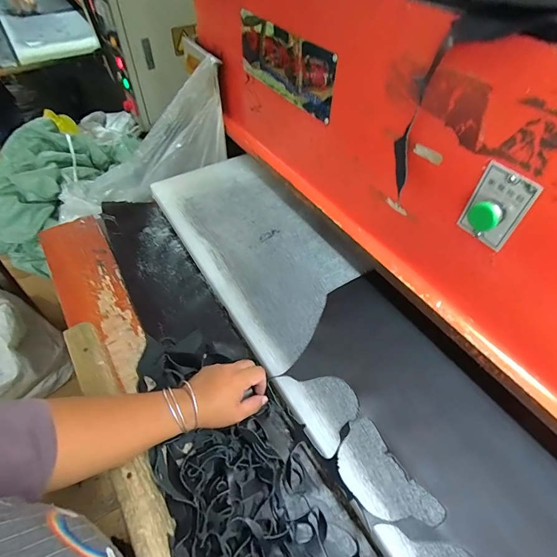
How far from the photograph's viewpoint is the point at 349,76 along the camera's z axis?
51.0 centimetres

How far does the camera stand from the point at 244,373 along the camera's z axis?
1.559 ft

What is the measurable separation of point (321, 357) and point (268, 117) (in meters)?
0.517

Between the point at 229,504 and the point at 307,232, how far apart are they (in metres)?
0.480

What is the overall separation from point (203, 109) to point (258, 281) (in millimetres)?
440

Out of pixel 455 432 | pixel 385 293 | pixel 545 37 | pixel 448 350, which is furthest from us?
pixel 385 293

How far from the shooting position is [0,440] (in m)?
0.305

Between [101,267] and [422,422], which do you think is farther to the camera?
[101,267]

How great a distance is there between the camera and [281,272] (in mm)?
652

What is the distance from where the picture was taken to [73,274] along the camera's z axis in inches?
25.09

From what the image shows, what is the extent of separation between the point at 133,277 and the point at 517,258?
59.7 centimetres

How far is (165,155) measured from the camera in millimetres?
810

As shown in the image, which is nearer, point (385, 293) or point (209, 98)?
point (385, 293)

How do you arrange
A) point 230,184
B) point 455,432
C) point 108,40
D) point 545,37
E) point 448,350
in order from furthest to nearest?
point 108,40
point 230,184
point 448,350
point 455,432
point 545,37

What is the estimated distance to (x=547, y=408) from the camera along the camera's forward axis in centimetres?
42.8

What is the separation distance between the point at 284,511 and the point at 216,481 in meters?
0.096

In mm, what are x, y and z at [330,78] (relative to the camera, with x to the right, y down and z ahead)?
(79, -303, 531)

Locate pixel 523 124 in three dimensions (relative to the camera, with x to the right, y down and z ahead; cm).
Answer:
(24.0, -15.0, 34.3)

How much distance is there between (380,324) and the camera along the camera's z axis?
22.66 inches

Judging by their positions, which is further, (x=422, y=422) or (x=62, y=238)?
(x=62, y=238)

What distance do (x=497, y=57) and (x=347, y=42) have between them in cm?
22.3

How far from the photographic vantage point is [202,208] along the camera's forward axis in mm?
740

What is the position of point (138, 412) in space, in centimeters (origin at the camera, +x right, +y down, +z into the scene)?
(-16.6, 15.9, 41.6)
